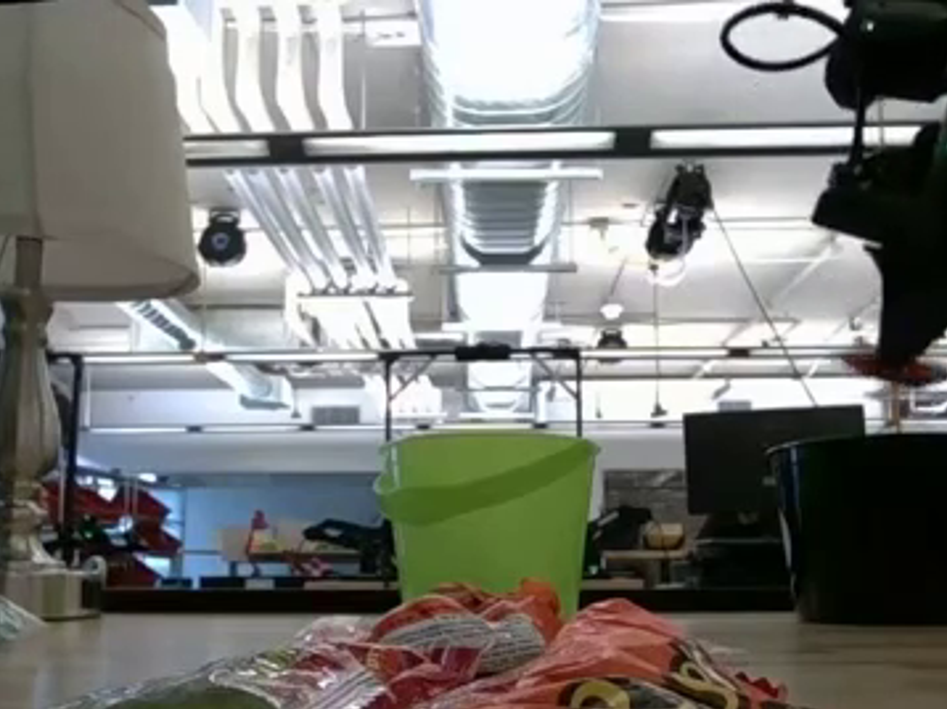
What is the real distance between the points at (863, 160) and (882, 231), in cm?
9.9
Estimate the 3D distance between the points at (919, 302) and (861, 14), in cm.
18.3
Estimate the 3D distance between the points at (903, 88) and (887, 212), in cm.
12.1
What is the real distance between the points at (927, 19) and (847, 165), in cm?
8.7
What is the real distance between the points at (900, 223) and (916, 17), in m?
0.144
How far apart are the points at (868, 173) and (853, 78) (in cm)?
6.2
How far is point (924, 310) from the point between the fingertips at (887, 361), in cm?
4.6
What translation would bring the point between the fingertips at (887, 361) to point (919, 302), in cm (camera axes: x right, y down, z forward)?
-0.1, -3.0, -4.2
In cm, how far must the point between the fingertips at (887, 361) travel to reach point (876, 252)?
7.6
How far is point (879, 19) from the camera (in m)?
0.528
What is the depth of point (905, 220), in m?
0.476
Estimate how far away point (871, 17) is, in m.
0.531
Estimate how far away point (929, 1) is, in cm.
51.7
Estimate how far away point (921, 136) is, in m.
0.533
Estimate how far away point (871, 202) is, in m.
0.481
